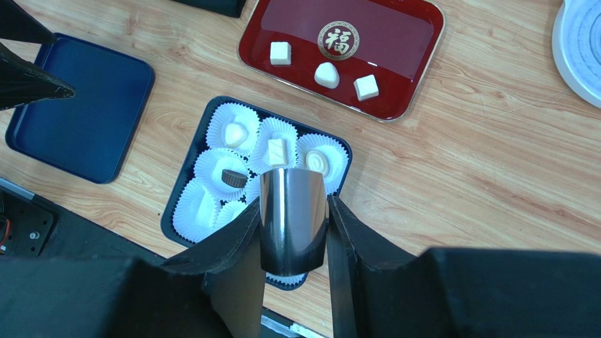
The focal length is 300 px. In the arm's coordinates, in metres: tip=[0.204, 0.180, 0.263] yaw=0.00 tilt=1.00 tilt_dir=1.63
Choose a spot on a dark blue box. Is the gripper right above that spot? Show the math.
Dark blue box: pixel (211, 103)
Where the gripper would land: (295, 202)
Error right in the picture ≈ -0.122 m
Error up in the picture ≈ 0.120 m
Picture right, in the arm's axes = (cos(yaw), sin(yaw)) = (cos(0.00), sin(0.00)) = (1.000, 0.000)
Picture up, in the arm's axes = (-sin(yaw), cos(yaw)) = (0.000, 1.000)
Move = error right · picture right + error up · picture up = -0.122 · (1.000, 0.000) + 0.120 · (0.000, 1.000) = (-0.122, 0.120) m
Goal = tip + move = (0.204, 0.180) + (-0.122, 0.120) = (0.082, 0.300) m
Length of the move = √((-0.122)² + 0.120²) = 0.171 m
Lined up (within 0.02 m)? 0.171 ≥ 0.02, so no
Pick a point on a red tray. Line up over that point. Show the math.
Red tray: pixel (402, 42)
Where the gripper would land: (295, 202)
Error right in the picture ≈ 0.118 m
Error up in the picture ≈ 0.208 m
Picture right, in the arm's axes = (cos(yaw), sin(yaw)) = (cos(0.00), sin(0.00)) = (1.000, 0.000)
Picture up, in the arm's axes = (-sin(yaw), cos(yaw)) = (0.000, 1.000)
Move = error right · picture right + error up · picture up = 0.118 · (1.000, 0.000) + 0.208 · (0.000, 1.000) = (0.118, 0.208) m
Goal = tip + move = (0.204, 0.180) + (0.118, 0.208) = (0.322, 0.388) m
Length of the move = √(0.118² + 0.208²) = 0.239 m
Lined up before the move (within 0.02 m)? 0.239 ≥ 0.02, so no
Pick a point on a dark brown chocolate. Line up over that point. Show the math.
Dark brown chocolate: pixel (230, 178)
Where the gripper would land: (295, 202)
Error right in the picture ≈ -0.107 m
Error up in the picture ≈ 0.032 m
Picture right, in the arm's axes = (cos(yaw), sin(yaw)) = (cos(0.00), sin(0.00)) = (1.000, 0.000)
Picture up, in the arm's axes = (-sin(yaw), cos(yaw)) = (0.000, 1.000)
Move = error right · picture right + error up · picture up = -0.107 · (1.000, 0.000) + 0.032 · (0.000, 1.000) = (-0.107, 0.032) m
Goal = tip + move = (0.204, 0.180) + (-0.107, 0.032) = (0.097, 0.212) m
Length of the move = √((-0.107)² + 0.032²) = 0.112 m
Lined up before the move (within 0.02 m)? 0.112 ≥ 0.02, so no
